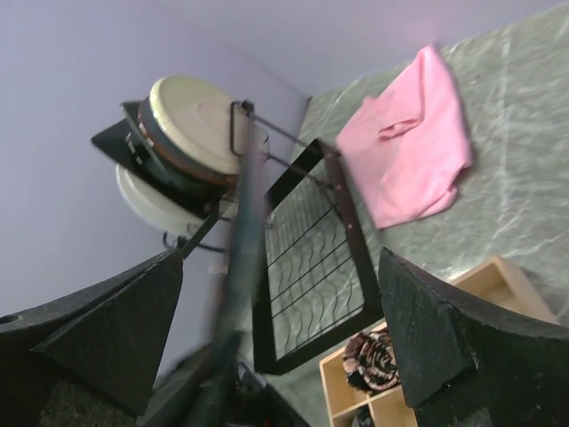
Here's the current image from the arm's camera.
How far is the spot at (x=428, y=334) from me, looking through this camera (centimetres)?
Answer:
9.0 centimetres
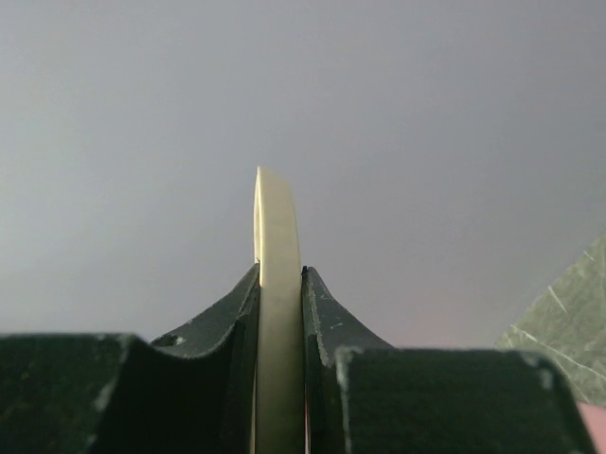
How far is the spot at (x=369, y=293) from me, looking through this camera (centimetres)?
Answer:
63.7 centimetres
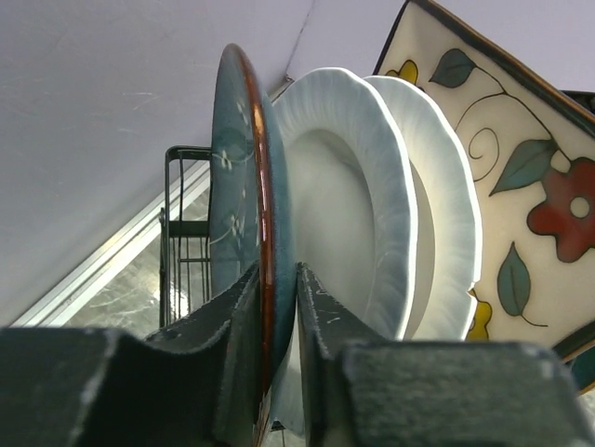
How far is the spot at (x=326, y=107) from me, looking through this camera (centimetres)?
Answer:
19.5 centimetres
